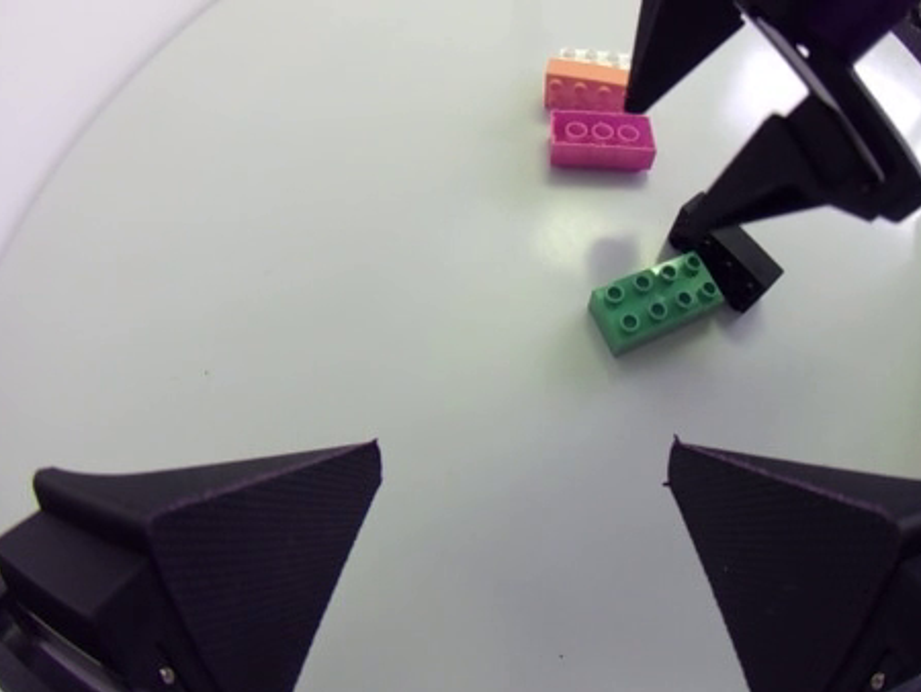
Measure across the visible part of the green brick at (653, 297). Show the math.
Physical span ≈ 3.3 cm
Edge pixels: (641, 271), (669, 333)
Apparent span = √((669 − 641)² + (333 − 271)²) = 68 px
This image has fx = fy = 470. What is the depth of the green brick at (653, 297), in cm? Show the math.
Depth = focal length × physical span ÷ apparent span = 470 × 3.3 ÷ 68 = 22.8 cm
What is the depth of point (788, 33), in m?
0.105
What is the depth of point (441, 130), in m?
0.289
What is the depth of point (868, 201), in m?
0.105
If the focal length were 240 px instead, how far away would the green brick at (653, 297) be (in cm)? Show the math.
Depth = focal length × physical span ÷ apparent span = 240 × 3.3 ÷ 68 = 11.6 cm
